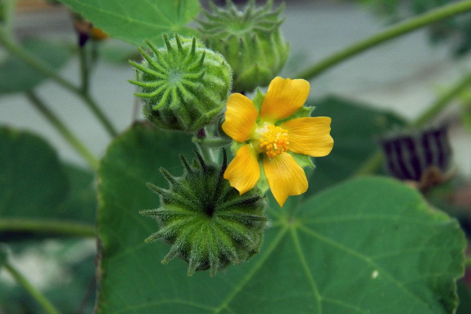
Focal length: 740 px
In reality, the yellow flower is 2 cm wide.
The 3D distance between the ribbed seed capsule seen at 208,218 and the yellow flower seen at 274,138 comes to 2 cm.
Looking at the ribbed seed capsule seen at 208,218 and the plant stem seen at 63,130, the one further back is the plant stem.
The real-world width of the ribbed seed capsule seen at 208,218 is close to 2 cm.
